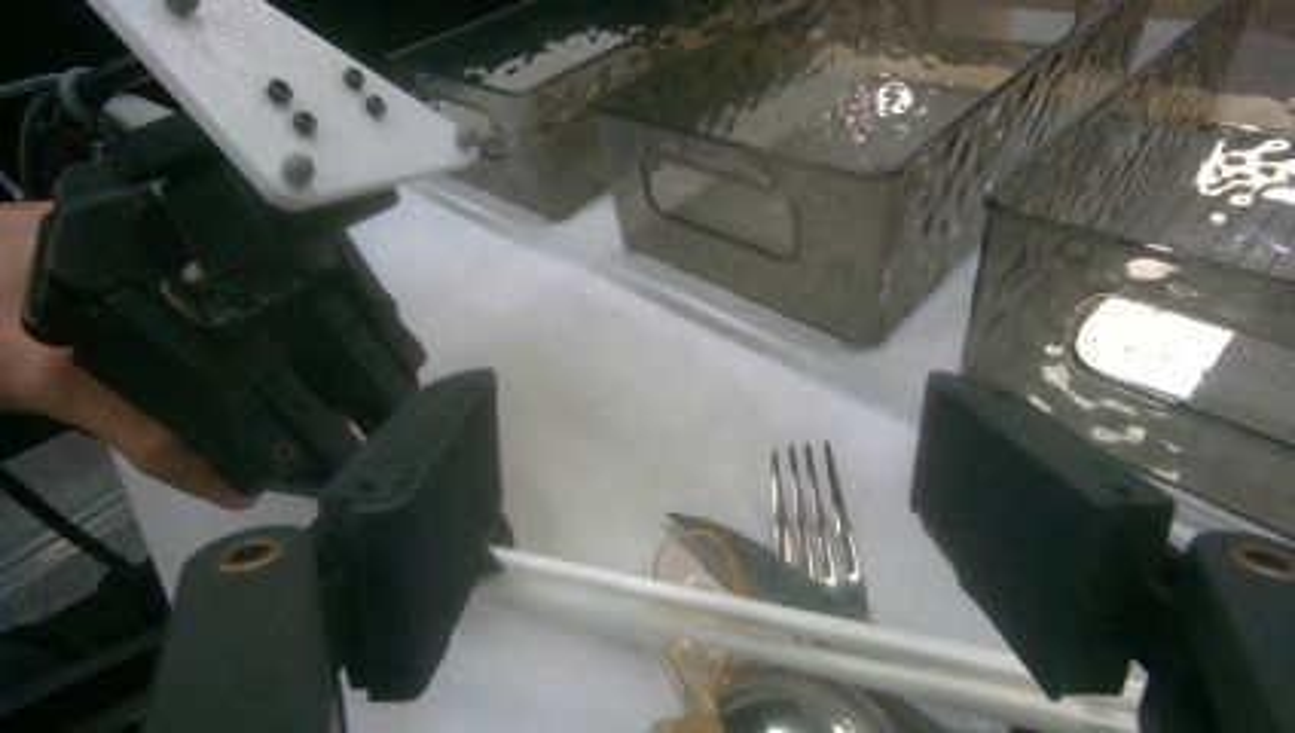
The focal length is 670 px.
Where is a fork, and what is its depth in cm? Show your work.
Pixel: (817, 545)
Endpoints: (777, 547), (851, 526)
Span in the image = sqrt((851 - 777)^2 + (547 - 526)^2) = 77 px
Actual span ≈ 2.4 cm
Distance from the camera = focal length * actual span / span in the image = 670 * 2.4 / 77 = 20.9 cm
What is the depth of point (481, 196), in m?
0.42
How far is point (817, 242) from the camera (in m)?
0.25
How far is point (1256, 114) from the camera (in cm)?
33.6
